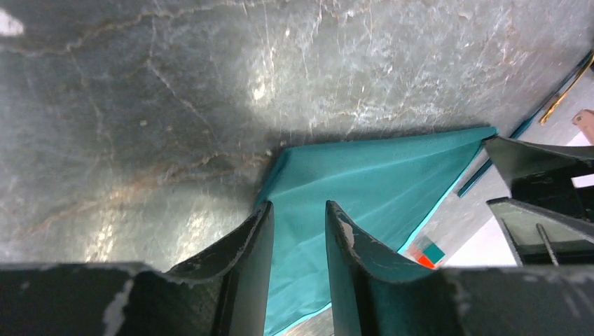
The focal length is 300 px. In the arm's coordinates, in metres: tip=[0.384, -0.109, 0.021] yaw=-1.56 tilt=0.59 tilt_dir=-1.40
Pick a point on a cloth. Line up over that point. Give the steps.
Cloth: pixel (389, 178)
Where the gripper would land: (288, 196)
Gap right in the picture ≈ 0.082 m
Gap up in the picture ≈ -0.038 m, ignoring height (the point only appears above the landing spot because of the viewpoint)
Picture right, in the arm's axes = (cos(yaw), sin(yaw)) = (cos(-1.56), sin(-1.56)) = (0.011, -1.000)
Picture up, in the arm's axes = (-sin(yaw), cos(yaw)) = (1.000, 0.011)
Move = gap right × picture right + gap up × picture up = 0.082 × (0.011, -1.000) + (-0.038) × (1.000, 0.011) = (-0.037, -0.082) m
Goal = tip + move = (0.384, -0.109) + (-0.037, -0.082) = (0.347, -0.191) m
Length of the move = √((-0.037)² + (-0.082)²) = 0.090 m
Lined up before moving (within 0.02 m)? 0.090 ≥ 0.02, so no
